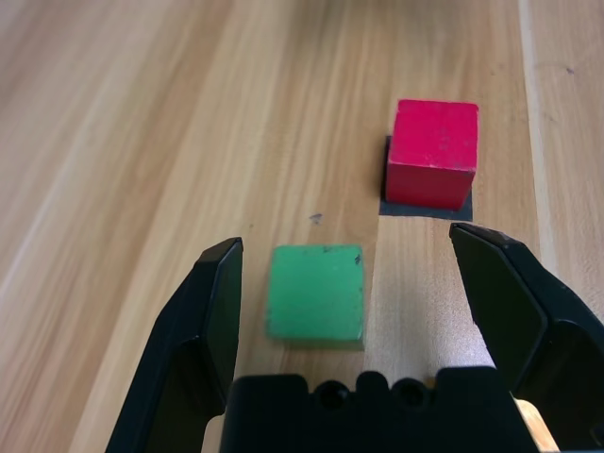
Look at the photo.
> In which direction, rightward or leftward from the camera, would a sideways sweep of the green block at (315, 290) bring it into contact with the red block at (430, 170)?
rightward
> Making a two-panel strip of the green block at (315, 290) and the red block at (430, 170) arranged as they are in the photo, which panel goes on the right, the green block at (315, 290) or the red block at (430, 170)?
the red block
